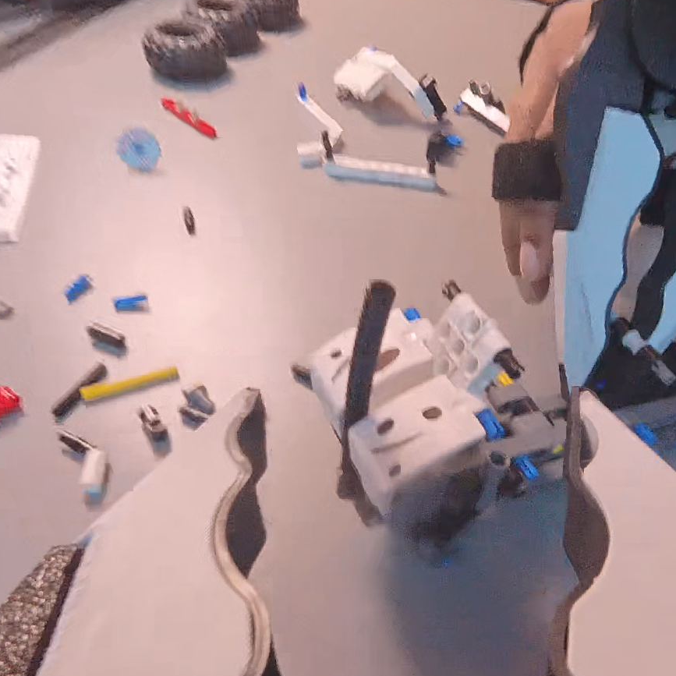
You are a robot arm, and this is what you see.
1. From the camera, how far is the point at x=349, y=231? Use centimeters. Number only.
38.3
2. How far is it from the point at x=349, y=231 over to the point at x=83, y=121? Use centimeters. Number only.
20.1
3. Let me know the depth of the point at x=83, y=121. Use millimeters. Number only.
468
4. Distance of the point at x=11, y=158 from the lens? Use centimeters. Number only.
42.8
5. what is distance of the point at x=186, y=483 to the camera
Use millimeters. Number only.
105
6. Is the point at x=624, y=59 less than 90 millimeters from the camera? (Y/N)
N
